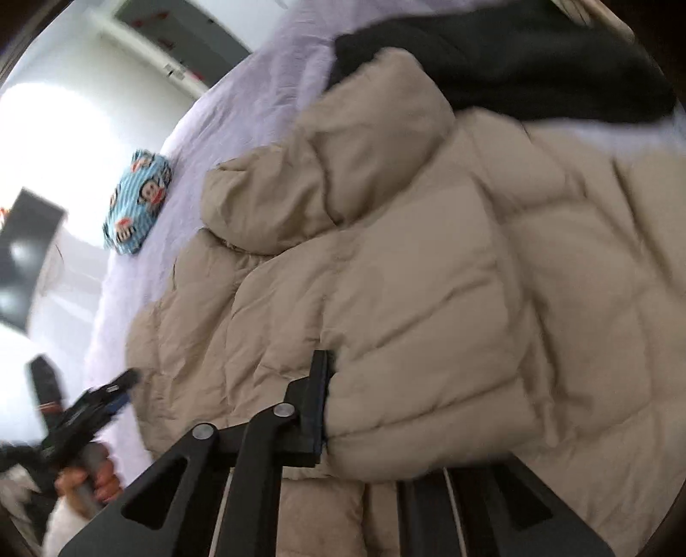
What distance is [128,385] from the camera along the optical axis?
0.669ft

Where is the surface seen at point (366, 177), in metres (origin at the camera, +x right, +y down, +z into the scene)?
(0.019, -0.071, 0.152)

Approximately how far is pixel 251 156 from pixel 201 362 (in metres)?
0.191

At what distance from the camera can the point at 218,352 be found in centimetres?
18.4

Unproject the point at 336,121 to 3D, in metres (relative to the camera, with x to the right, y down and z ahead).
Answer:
(0.001, -0.116, 0.152)

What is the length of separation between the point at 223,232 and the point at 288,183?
73 mm

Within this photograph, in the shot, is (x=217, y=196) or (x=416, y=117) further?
(x=217, y=196)

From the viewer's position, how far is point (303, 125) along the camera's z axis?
0.562 ft

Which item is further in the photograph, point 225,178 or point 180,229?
point 180,229

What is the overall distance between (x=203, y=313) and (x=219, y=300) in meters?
0.020

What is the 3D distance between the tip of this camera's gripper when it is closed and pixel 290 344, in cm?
2.8

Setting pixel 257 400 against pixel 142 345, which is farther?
pixel 142 345

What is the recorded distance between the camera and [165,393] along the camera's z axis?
0.202 metres

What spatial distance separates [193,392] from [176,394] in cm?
3.1

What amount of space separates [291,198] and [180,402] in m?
0.197

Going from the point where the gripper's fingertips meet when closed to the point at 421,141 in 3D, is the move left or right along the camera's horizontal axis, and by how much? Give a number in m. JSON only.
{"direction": "right", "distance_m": 0.053}

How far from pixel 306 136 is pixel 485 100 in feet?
0.532

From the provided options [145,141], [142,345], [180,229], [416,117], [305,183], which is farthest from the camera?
[145,141]

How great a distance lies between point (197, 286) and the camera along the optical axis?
0.224 meters

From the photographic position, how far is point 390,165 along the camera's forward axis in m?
0.147

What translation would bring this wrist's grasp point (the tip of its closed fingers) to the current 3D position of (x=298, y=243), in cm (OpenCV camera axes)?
(-2.8, -7.1, 5.6)

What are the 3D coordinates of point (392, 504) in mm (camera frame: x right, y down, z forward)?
(30, 112, 101)

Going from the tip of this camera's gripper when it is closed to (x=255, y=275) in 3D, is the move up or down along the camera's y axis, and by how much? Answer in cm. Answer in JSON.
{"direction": "up", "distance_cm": 4.7}

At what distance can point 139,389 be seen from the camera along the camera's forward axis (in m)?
0.216

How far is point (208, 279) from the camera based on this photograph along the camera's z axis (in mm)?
222

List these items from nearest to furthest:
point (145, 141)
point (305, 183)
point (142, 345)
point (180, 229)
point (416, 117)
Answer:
point (416, 117), point (305, 183), point (142, 345), point (180, 229), point (145, 141)

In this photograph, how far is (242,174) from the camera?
0.193 metres
